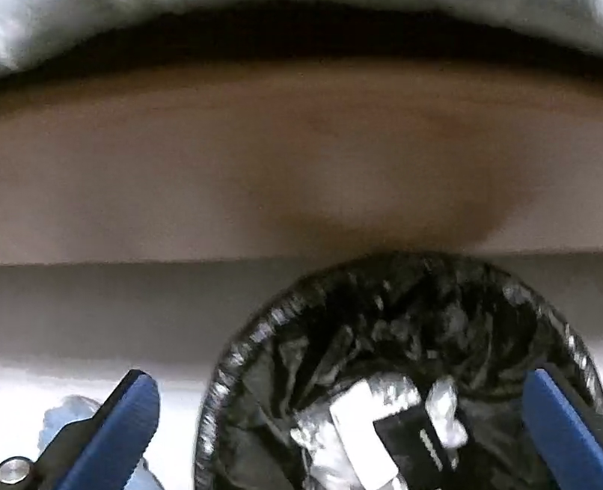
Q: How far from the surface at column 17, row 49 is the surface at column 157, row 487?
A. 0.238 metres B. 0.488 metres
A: B. 0.488 metres
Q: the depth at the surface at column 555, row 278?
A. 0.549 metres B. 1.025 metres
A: A. 0.549 metres
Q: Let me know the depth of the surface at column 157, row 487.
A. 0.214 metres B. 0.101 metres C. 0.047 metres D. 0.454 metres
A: D. 0.454 metres
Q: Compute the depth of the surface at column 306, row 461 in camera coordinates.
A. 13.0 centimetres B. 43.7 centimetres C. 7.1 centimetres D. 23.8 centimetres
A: B. 43.7 centimetres
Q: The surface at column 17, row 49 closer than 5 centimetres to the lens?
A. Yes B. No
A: B. No
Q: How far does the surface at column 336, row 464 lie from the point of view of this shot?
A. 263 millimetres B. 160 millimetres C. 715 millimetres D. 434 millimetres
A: D. 434 millimetres
